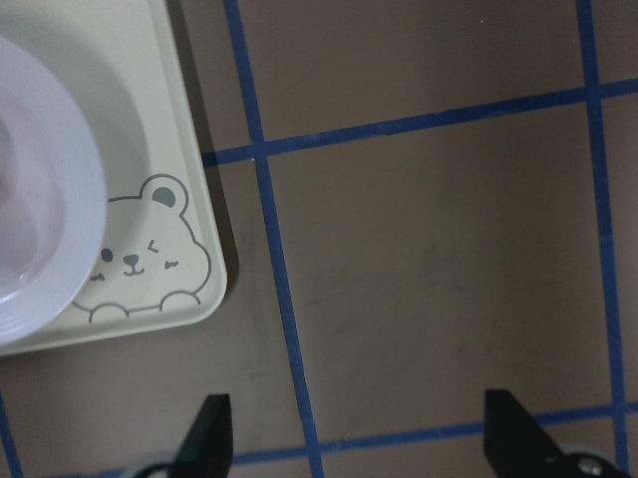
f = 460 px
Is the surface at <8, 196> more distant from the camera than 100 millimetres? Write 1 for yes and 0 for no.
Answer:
1
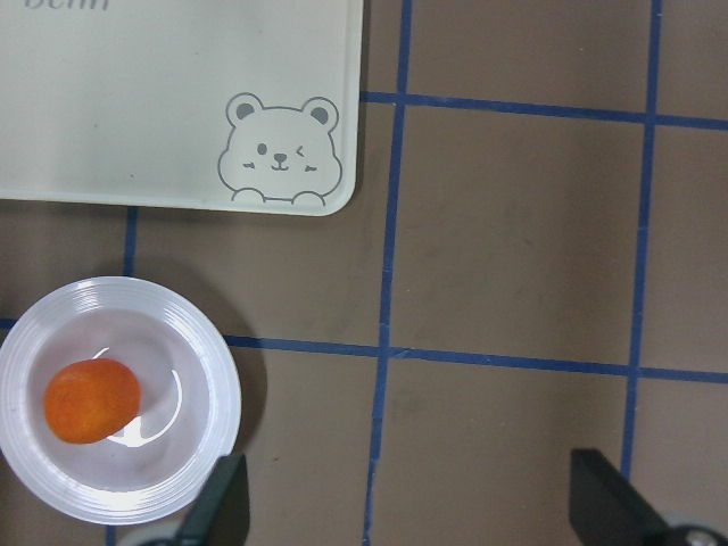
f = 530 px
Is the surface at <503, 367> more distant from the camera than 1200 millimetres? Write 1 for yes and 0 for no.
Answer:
0
